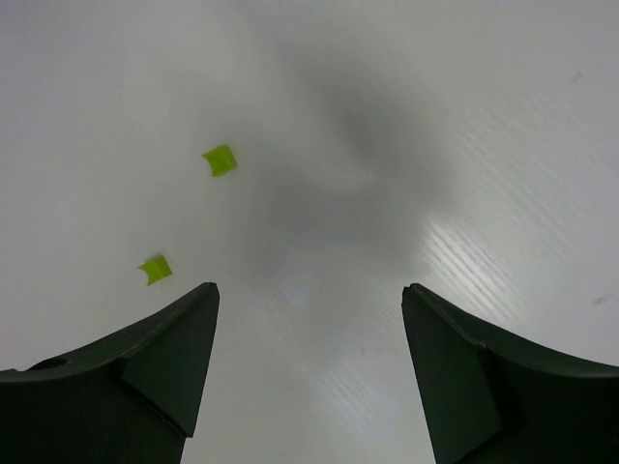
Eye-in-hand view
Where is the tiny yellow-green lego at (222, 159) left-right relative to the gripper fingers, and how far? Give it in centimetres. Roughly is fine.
Left: 6cm
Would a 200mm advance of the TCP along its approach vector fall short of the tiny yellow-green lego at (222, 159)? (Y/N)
N
